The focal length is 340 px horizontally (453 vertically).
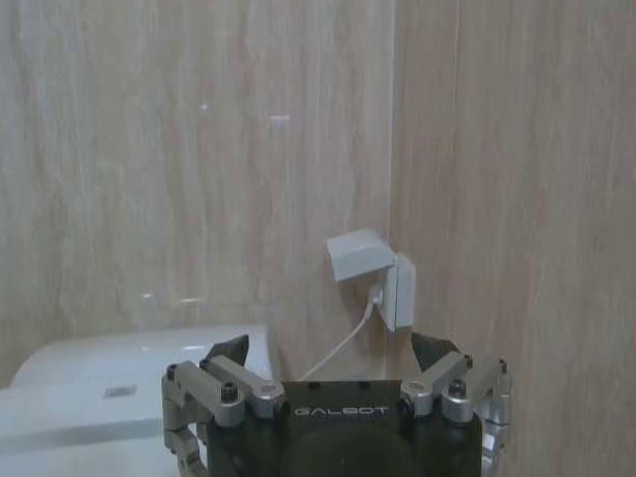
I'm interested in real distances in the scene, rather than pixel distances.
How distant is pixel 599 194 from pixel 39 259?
0.889m

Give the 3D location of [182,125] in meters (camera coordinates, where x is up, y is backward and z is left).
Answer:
(0.168, -0.672, 0.267)

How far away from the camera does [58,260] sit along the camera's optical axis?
680 mm

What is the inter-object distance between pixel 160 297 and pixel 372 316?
1.512 feet

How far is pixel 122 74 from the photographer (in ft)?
2.120

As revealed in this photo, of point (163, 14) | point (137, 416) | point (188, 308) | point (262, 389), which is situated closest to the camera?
point (262, 389)

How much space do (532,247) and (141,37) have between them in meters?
0.693

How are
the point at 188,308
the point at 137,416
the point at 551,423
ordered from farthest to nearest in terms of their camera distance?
the point at 188,308, the point at 137,416, the point at 551,423

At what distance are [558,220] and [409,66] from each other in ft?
1.293

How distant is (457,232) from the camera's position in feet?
1.631

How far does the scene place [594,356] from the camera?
29.6 cm

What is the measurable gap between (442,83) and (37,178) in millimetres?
753

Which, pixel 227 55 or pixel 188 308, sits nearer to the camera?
pixel 227 55

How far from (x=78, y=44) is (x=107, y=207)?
0.230 m

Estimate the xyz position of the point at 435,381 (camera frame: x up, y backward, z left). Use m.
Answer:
(-0.044, -0.141, -0.049)

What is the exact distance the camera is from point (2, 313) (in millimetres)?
682

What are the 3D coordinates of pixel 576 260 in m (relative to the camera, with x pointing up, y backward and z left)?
(-0.015, -0.311, -0.239)

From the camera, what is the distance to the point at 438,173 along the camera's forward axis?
0.547 metres

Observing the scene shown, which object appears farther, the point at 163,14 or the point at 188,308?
the point at 188,308

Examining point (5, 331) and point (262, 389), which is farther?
point (5, 331)

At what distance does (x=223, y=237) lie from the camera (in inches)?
28.21

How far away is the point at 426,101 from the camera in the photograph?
0.579 m

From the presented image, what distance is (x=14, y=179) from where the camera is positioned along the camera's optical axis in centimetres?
65.0
